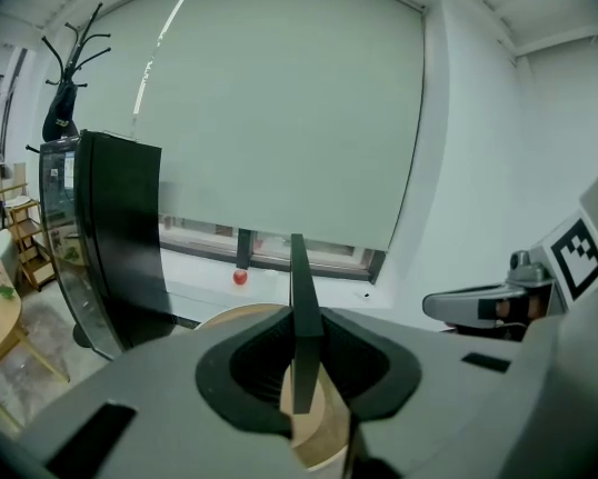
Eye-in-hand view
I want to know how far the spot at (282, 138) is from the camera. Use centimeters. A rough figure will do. Around 75 cm.
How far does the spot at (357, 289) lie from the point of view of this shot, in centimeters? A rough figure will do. Around 105 cm.
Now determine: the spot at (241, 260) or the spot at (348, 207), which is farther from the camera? The spot at (241, 260).
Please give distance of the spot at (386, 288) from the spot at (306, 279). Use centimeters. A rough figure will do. Around 107 cm.
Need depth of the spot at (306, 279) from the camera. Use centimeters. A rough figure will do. Around 13 cm.
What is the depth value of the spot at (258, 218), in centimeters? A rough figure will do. Around 88 cm.
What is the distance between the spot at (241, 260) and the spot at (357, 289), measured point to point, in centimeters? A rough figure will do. Around 76 cm.
